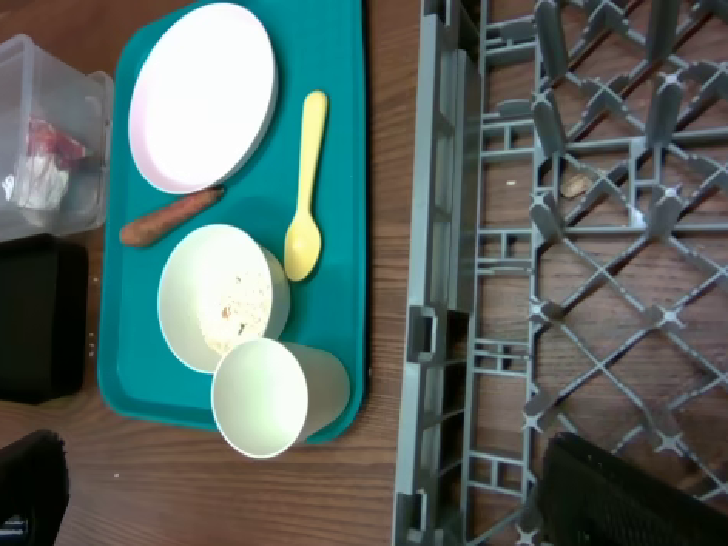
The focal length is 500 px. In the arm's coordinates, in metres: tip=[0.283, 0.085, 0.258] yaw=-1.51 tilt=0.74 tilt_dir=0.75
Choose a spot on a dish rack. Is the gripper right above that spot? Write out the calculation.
Dish rack: at (472, 361)
Where the gripper would land: (509, 375)
Error right in the image ~ -0.021 m
Error up in the image ~ 0.007 m
Image right, in the arm's axes = (cos(yaw), sin(yaw)) = (cos(-1.51), sin(-1.51)) = (0.061, -0.998)
Image up, in the arm's axes = (-sin(yaw), cos(yaw)) = (0.998, 0.061)
Move = error right * image right + error up * image up = -0.021 * (0.061, -0.998) + 0.007 * (0.998, 0.061) = (0.006, 0.021) m
Goal = tip + move = (0.283, 0.085) + (0.006, 0.021) = (0.289, 0.106) m
Distance to move = sqrt(0.006**2 + 0.021**2) = 0.022 m
Lined up (within 0.02 m)? 0.022 >= 0.02, so no
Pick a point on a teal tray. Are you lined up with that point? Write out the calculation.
Teal tray: at (155, 390)
Where the gripper would land: (509, 375)
Error right in the image ~ -0.329 m
Error up in the image ~ -0.030 m
Image right, in the arm's axes = (cos(yaw), sin(yaw)) = (cos(-1.51), sin(-1.51)) = (0.061, -0.998)
Image up, in the arm's axes = (-sin(yaw), cos(yaw)) = (0.998, 0.061)
Move = error right * image right + error up * image up = -0.329 * (0.061, -0.998) + (-0.030) * (0.998, 0.061) = (-0.050, 0.327) m
Goal = tip + move = (0.283, 0.085) + (-0.050, 0.327) = (0.233, 0.412) m
Distance to move = sqrt((-0.050)**2 + 0.327**2) = 0.331 m
Lined up (within 0.02 m)? 0.331 >= 0.02, so no
